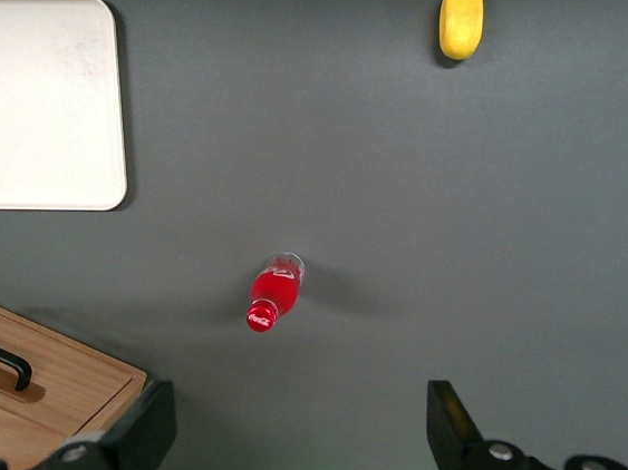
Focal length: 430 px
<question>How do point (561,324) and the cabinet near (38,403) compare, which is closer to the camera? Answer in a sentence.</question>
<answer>Looking at point (561,324) and the cabinet near (38,403), what sits nearer the lens is the cabinet near (38,403).</answer>
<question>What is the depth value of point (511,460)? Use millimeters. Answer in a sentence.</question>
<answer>The estimated depth of point (511,460) from the camera is 90 mm.</answer>
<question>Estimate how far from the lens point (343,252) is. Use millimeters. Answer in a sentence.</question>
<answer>Looking through the camera, point (343,252) is about 587 mm away.</answer>
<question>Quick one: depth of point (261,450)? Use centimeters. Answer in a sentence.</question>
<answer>The camera is separated from point (261,450) by 64.4 cm.</answer>
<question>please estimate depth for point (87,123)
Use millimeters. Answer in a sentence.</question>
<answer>The camera sees point (87,123) at a depth of 574 mm.</answer>
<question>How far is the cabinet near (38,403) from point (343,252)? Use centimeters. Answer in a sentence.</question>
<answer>Between the cabinet near (38,403) and point (343,252), the distance is 40.6 cm.</answer>
